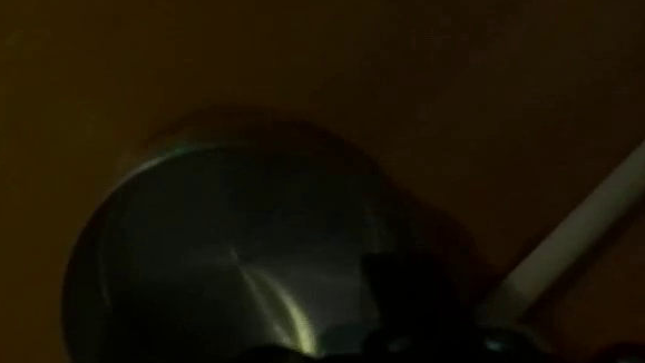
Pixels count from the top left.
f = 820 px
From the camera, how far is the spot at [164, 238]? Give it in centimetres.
about 17 cm
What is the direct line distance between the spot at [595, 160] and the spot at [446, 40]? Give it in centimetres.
about 7 cm
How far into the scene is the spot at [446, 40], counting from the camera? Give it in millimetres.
about 254 mm
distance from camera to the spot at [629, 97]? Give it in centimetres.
about 28 cm
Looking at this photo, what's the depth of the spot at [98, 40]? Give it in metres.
about 0.22 m
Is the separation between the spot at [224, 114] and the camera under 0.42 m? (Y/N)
Y
